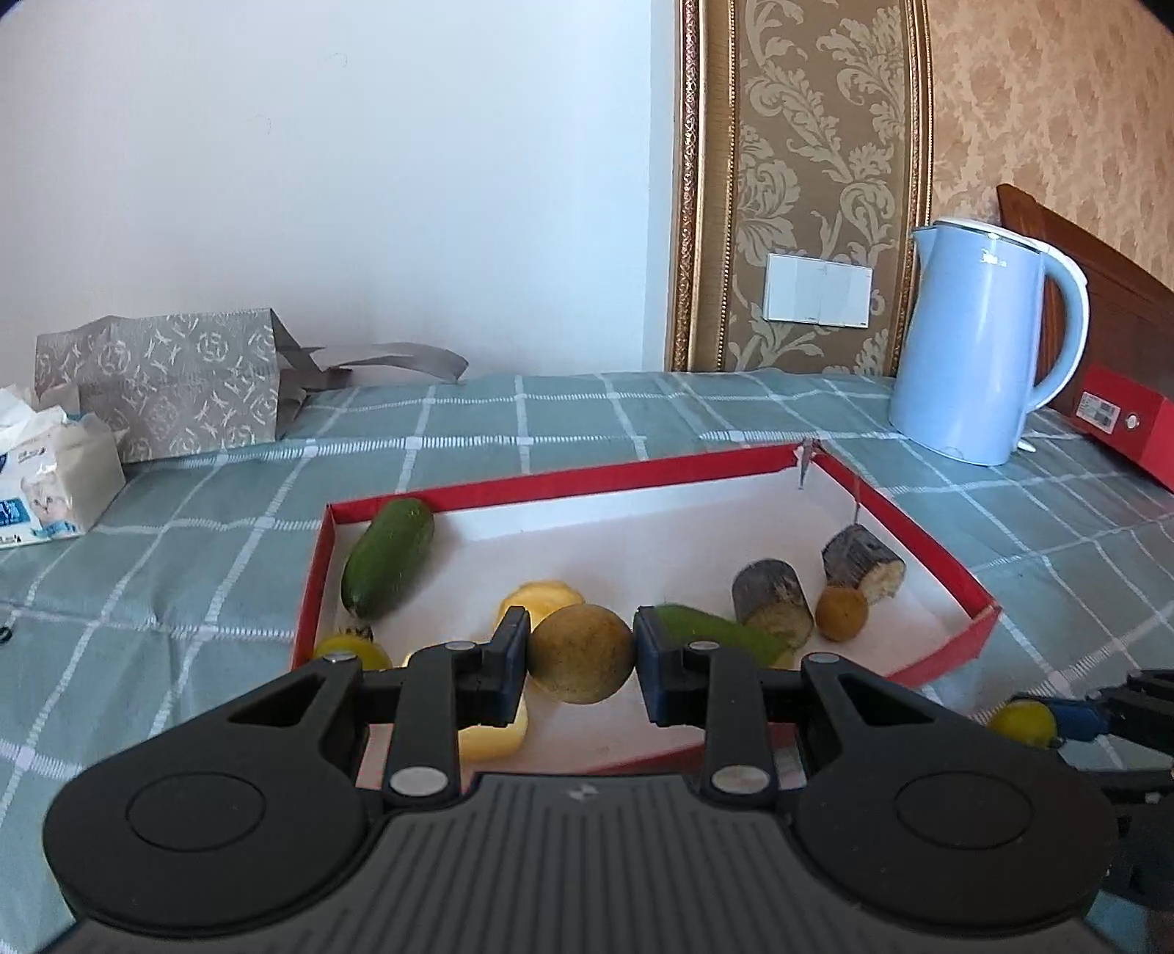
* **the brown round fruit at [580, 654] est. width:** 27 millimeters
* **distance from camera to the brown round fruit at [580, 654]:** 133 millimeters
